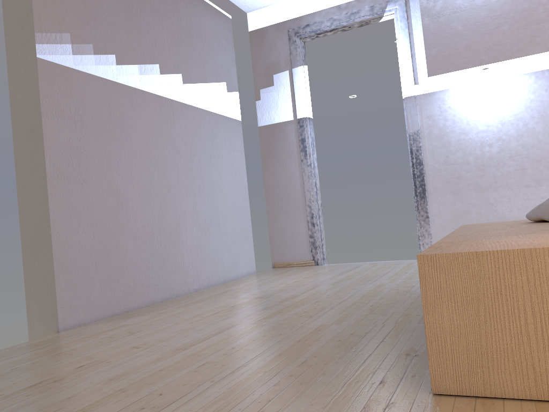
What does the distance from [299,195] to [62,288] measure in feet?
7.77

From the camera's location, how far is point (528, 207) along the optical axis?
346cm

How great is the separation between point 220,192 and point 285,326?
1.94 meters

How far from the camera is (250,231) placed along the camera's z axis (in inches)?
158

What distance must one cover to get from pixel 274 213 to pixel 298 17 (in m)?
1.75

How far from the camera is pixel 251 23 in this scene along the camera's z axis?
14.5ft

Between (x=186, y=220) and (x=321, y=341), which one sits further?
(x=186, y=220)

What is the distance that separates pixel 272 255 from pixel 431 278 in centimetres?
335

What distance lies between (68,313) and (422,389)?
180 cm

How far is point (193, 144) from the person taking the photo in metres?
3.40

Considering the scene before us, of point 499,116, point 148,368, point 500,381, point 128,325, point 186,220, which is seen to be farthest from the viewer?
point 499,116

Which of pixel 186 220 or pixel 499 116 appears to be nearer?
pixel 186 220

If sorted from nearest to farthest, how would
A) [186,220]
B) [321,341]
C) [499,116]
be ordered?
1. [321,341]
2. [186,220]
3. [499,116]

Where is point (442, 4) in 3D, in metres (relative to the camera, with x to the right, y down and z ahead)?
(1.23, -1.48, 3.49)

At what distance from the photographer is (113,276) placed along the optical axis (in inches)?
101

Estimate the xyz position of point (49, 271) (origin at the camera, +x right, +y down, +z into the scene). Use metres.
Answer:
(-1.07, 0.31, 2.25)

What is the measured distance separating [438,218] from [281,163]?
1433 mm

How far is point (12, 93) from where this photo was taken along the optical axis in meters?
2.35

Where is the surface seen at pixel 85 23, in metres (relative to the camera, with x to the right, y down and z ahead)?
(-1.03, -0.99, 2.58)

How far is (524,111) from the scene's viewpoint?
3468mm

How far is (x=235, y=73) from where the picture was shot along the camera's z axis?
4074mm

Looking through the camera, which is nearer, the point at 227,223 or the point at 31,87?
the point at 31,87

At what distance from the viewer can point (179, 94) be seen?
10.8 ft
